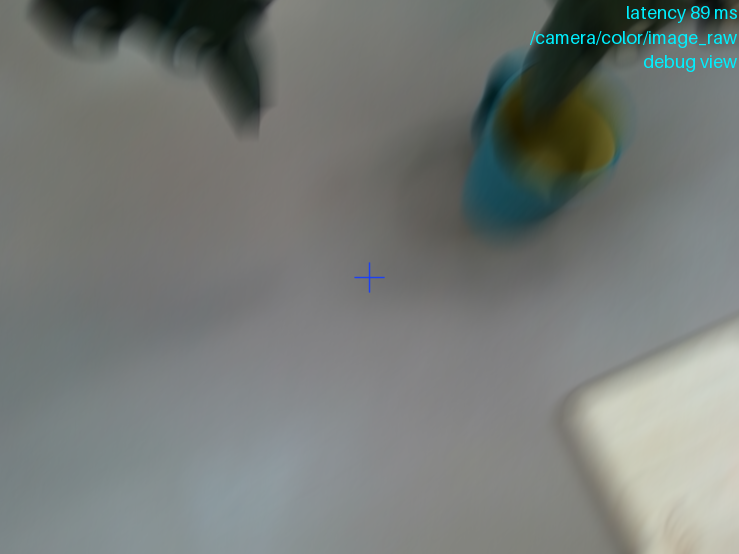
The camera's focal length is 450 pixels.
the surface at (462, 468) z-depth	31 cm.
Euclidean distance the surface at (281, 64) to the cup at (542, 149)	23 cm.
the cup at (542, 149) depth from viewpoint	34 cm.
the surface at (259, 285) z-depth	34 cm.
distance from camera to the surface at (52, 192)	36 cm.
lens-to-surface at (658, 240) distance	34 cm.
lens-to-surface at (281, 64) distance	38 cm.
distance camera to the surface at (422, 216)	35 cm.
